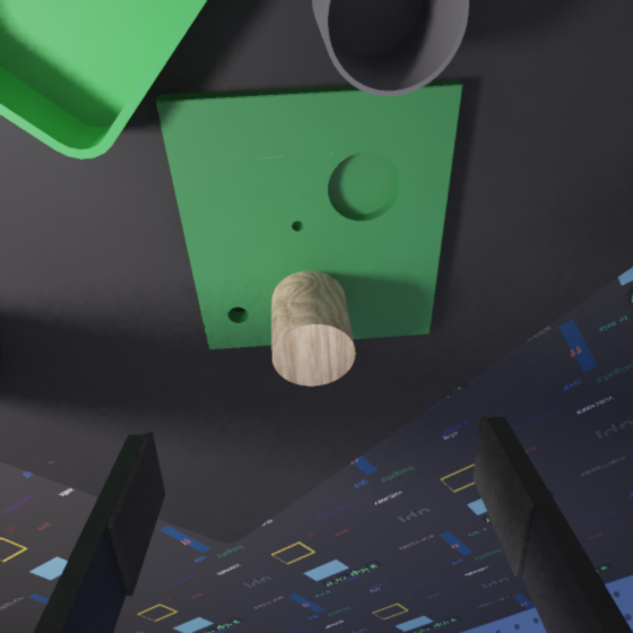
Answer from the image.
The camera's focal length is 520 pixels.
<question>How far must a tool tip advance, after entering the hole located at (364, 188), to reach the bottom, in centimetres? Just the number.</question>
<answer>0.7</answer>
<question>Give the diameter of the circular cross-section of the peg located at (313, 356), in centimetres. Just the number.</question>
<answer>4.1</answer>
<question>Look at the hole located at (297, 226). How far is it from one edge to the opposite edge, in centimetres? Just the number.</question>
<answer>0.6</answer>
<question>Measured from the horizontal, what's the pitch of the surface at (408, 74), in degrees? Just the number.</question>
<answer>90</answer>
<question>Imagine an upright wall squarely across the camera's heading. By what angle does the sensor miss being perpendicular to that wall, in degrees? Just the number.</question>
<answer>39</answer>
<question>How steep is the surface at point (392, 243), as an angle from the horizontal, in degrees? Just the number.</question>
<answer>0</answer>
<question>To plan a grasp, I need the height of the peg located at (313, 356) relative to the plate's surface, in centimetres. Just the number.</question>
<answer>4.6</answer>
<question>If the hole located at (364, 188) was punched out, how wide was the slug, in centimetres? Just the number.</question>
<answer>3.6</answer>
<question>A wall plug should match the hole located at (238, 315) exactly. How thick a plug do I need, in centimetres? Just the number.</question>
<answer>1.2</answer>
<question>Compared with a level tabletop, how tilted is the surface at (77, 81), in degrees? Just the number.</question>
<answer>0</answer>
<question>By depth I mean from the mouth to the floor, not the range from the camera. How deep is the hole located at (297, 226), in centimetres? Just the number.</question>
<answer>0.5</answer>
